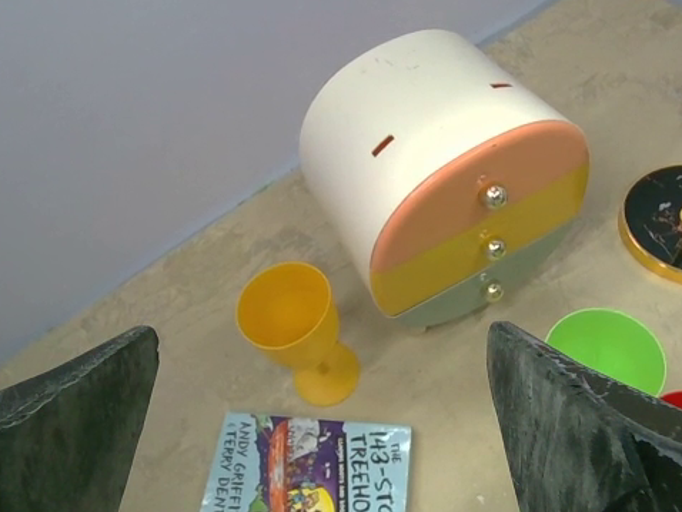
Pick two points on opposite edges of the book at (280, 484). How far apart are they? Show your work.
True size: about 19.7 cm
Endpoints: (208, 475), (405, 501)
Size in the image = sqrt((405 - 208)^2 + (501 - 475)^2) = 199 px
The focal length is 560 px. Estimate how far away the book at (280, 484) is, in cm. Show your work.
Depth = focal length * true size / size in the image = 560 * 19.7 / 199 = 55.4 cm
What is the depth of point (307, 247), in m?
0.714
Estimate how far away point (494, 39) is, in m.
0.871
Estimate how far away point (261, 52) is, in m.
0.669
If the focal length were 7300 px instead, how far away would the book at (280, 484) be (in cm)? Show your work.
Depth = focal length * true size / size in the image = 7300 * 19.7 / 199 = 722.7 cm
